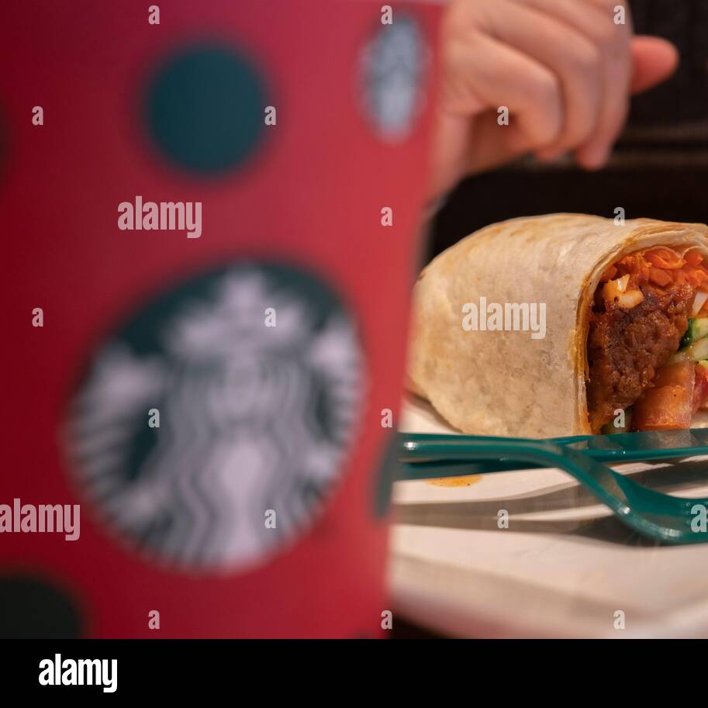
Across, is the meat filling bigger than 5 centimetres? No
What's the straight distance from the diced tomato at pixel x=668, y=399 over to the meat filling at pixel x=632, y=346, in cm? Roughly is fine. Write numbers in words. Two centimetres
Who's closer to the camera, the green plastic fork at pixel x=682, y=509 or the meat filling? The green plastic fork
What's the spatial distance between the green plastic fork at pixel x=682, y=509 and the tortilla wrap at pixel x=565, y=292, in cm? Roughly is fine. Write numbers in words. Nine centimetres
